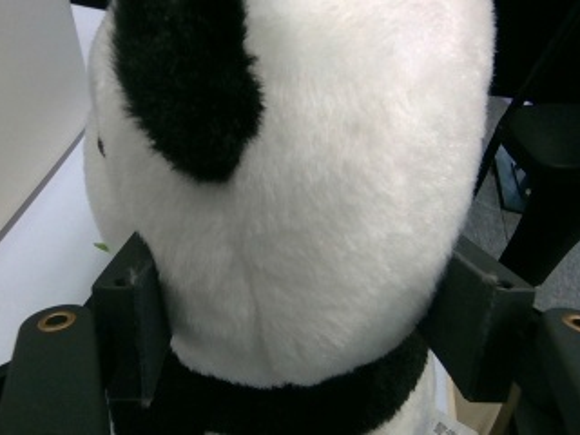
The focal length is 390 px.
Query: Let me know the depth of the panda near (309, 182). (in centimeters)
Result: 6.1 cm.
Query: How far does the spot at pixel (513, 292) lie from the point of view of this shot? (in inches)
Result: 2.6 in.
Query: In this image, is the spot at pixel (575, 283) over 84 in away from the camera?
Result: No.
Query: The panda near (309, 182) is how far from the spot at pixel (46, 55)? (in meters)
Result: 0.275 m.
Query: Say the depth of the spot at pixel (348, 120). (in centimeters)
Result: 6.0 cm.
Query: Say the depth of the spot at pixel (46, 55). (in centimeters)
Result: 25.2 cm.
